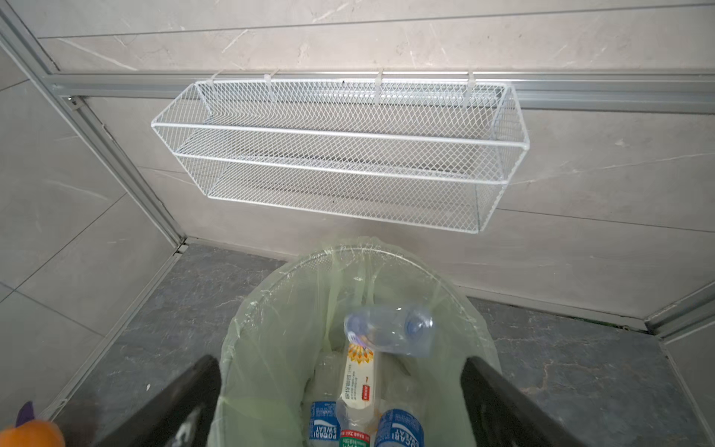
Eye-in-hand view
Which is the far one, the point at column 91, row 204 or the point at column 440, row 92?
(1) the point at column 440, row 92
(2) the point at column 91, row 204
2
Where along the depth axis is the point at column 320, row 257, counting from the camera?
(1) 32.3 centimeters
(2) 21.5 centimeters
1
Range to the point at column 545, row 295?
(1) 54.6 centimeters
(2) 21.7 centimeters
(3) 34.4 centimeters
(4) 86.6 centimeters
1
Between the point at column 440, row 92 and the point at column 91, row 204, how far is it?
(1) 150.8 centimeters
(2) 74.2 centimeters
2
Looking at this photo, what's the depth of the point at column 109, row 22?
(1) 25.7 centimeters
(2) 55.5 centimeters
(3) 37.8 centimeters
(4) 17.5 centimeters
3
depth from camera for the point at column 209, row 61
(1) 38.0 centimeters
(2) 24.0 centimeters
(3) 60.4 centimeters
1
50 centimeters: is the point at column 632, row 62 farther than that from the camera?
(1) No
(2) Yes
1
